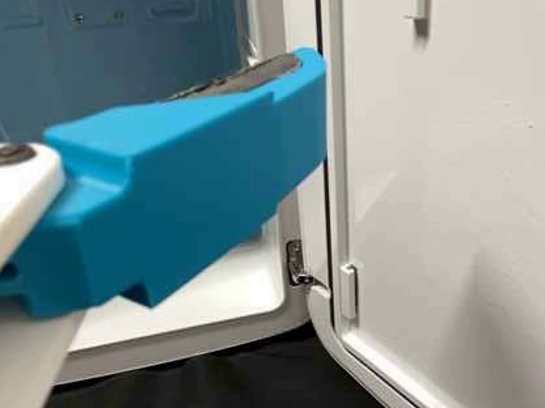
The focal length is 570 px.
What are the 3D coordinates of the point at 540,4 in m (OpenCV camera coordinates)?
(0.085, -0.064, 0.176)

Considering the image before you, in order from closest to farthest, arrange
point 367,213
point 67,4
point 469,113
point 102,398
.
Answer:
point 469,113, point 367,213, point 102,398, point 67,4

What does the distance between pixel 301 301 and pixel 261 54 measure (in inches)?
6.54

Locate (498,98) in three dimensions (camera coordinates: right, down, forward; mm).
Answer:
(81, -38, 201)

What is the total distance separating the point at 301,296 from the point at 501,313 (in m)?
0.16

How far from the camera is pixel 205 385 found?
370 mm

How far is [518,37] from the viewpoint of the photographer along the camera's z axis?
0.610 feet

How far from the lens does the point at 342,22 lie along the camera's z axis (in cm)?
25.5

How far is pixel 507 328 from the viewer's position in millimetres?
236

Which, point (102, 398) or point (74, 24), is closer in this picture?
point (102, 398)

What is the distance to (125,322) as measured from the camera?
38.6 cm

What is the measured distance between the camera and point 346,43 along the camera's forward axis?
0.848ft

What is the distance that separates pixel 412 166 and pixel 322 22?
0.08 meters

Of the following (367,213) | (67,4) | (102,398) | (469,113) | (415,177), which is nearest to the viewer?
(469,113)

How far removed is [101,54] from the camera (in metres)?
0.49

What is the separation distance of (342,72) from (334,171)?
5.3 centimetres

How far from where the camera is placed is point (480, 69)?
20.3cm

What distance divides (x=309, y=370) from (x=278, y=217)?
103 mm

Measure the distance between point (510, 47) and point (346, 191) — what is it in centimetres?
12.5

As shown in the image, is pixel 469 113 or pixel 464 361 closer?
pixel 469 113

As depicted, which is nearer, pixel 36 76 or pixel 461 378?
pixel 461 378

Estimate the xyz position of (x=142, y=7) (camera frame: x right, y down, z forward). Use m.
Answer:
(-0.108, -0.165, 0.480)

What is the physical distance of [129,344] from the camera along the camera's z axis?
1.229 feet
